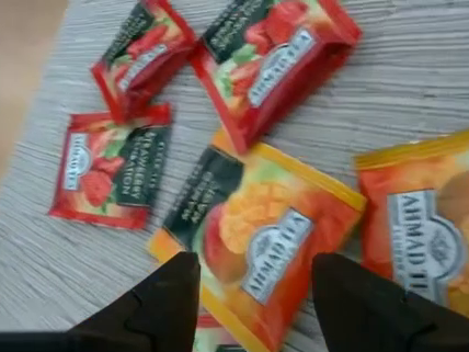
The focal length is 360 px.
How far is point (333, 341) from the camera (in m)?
0.090
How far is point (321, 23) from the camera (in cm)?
13.1
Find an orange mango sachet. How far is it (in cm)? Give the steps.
Pixel: (266, 252)
Edges: (207, 309), (295, 160)
Apparent size = √((295 − 207)² + (309 − 160)²) = 173 px
Actual size ≈ 6.4 cm
Depth = focal length × actual size / apparent size = 360 × 6.4 / 173 = 13.3 cm
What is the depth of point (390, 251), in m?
0.102
